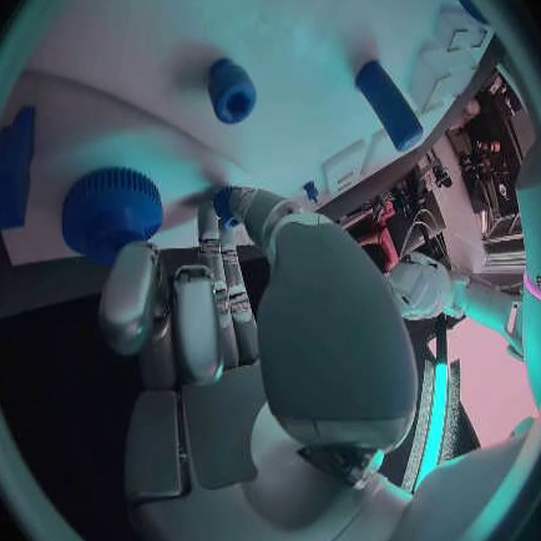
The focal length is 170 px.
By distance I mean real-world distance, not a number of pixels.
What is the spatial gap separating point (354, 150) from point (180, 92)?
165 mm

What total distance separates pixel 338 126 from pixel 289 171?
0.174ft

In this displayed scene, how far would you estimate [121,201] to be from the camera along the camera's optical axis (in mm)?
59

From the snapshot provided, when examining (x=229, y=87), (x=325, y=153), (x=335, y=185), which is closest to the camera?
(x=229, y=87)

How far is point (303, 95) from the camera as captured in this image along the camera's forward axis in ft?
0.204

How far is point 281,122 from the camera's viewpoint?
0.076m

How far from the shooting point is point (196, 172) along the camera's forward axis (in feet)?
0.297

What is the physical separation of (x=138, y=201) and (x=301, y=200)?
0.639 ft

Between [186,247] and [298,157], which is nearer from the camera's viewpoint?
[298,157]

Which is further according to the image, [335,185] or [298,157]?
[335,185]

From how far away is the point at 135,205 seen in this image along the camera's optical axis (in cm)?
6.7

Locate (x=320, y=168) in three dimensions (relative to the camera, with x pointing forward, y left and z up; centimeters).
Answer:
(16.4, -5.5, 8.7)

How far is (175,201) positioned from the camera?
4.03 inches

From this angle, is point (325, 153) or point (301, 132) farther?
point (325, 153)

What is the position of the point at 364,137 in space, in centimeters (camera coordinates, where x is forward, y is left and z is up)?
(13.5, -9.6, 10.7)

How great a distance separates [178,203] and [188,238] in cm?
6.1

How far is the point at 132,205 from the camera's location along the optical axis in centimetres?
6.5

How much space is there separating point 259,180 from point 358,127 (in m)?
0.094

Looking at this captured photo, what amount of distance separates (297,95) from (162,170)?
75 millimetres

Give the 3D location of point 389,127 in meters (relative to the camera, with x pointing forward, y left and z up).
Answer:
(0.055, -0.055, 0.052)

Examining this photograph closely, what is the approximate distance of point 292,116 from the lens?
7.4cm

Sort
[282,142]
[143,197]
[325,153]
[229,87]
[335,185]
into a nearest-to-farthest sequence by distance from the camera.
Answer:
[229,87]
[143,197]
[282,142]
[325,153]
[335,185]

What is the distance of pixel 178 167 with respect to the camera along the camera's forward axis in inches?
3.09
